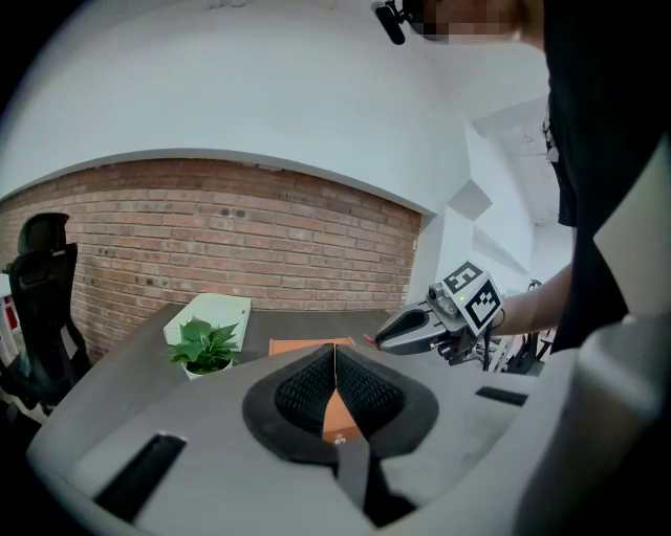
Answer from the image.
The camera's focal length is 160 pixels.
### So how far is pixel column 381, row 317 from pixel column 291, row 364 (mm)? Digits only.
886

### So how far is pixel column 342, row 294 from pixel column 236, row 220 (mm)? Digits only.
663

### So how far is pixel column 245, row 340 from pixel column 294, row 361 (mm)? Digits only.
539

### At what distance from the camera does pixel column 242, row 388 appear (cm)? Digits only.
5.0

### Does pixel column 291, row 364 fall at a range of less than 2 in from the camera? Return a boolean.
false

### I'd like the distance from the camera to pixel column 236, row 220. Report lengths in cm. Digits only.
63.5

